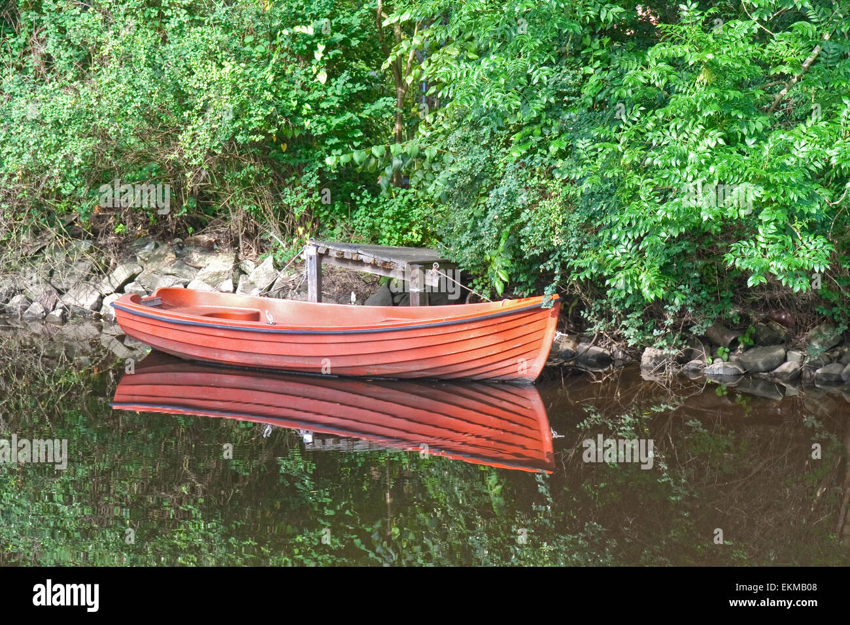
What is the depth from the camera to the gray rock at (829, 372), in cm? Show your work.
Opposite edges: (814, 373), (842, 373)
True size parallel to the image plane: about 28.3 cm
Size in the image = 842 - 814 = 28 px
Focal length: about 820 px
Distance = focal length * true size / size in the image = 820 * 28.3 / 28 = 828.8 cm
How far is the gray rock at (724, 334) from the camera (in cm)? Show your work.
Opposite edges: (707, 327), (732, 341)
True size parallel to the image plane: about 32.3 cm
Size in the image = sqrt((732 - 707)^2 + (341 - 327)^2) = 29 px
Distance = focal length * true size / size in the image = 820 * 32.3 / 29 = 913.3 cm
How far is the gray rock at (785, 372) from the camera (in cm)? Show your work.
Opposite edges: (775, 379), (798, 362)
True size parallel to the image plane: about 30.4 cm
Size in the image = sqrt((798 - 775)^2 + (379 - 362)^2) = 29 px
Distance = focal length * true size / size in the image = 820 * 30.4 / 29 = 859.6 cm
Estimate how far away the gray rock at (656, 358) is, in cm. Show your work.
Opposite edges: (640, 358), (672, 358)
True size parallel to the image plane: about 35.1 cm
Size in the image = 672 - 640 = 32 px
Distance = focal length * true size / size in the image = 820 * 35.1 / 32 = 899.4 cm
